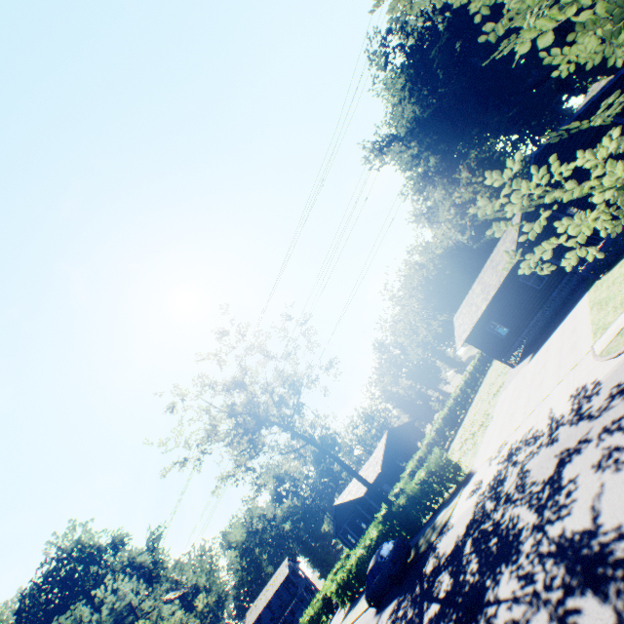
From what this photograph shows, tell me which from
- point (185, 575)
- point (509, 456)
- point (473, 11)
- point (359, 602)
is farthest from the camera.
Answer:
point (185, 575)

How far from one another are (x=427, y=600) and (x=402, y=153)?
152 feet

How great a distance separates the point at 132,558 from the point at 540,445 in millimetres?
44506

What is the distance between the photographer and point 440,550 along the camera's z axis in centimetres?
1428

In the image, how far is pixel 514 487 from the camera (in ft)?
36.1

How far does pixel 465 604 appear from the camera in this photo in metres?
9.04

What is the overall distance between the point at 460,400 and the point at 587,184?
1871 inches

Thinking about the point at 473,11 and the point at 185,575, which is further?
the point at 185,575

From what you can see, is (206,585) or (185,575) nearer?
(206,585)

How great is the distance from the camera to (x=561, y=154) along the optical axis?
58.6 ft

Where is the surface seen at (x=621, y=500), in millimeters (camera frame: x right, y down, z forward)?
(5899, 3595, 5945)

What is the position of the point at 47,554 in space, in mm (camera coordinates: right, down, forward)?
(-28847, 26403, 34000)

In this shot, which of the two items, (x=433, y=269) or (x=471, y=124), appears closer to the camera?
(x=471, y=124)

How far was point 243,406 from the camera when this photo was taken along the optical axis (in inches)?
1095

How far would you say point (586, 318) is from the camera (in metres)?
15.9

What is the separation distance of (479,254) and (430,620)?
49.0 meters

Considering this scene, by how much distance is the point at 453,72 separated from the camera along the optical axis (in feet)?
123

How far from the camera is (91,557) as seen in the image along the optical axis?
34625 millimetres

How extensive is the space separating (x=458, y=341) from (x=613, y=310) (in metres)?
16.5

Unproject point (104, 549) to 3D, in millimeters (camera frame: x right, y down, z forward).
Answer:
(-23242, 26633, 35000)

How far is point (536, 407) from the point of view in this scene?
14359mm

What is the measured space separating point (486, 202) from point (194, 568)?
46.9 meters

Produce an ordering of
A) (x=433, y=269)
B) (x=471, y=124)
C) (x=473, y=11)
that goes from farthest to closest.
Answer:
(x=433, y=269), (x=471, y=124), (x=473, y=11)
